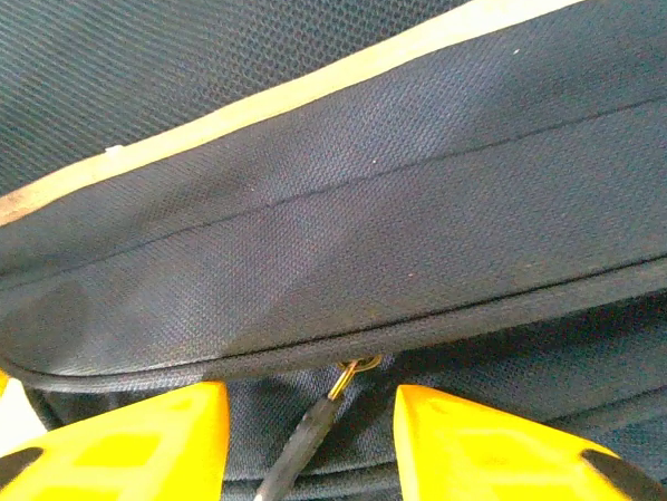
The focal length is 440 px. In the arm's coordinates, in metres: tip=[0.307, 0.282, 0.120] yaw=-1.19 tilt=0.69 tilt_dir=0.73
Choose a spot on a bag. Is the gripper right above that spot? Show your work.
Bag: pixel (254, 177)
Spot straight below the gripper: (319, 402)
Error right in the picture ≈ -0.013 m
Error up in the picture ≈ 0.051 m
Picture right, in the arm's axes = (cos(yaw), sin(yaw)) = (cos(-1.19), sin(-1.19)) = (0.372, -0.928)
Picture up, in the arm's axes = (-sin(yaw), cos(yaw)) = (0.928, 0.372)
Move = error right × picture right + error up × picture up = -0.013 × (0.372, -0.928) + 0.051 × (0.928, 0.372) = (0.042, 0.031) m
Goal = tip + move = (0.307, 0.282) + (0.042, 0.031) = (0.349, 0.313) m
Length of the move = √(0.042² + 0.031²) = 0.052 m
Lined up (within 0.02 m)? 0.052 ≥ 0.02, so no
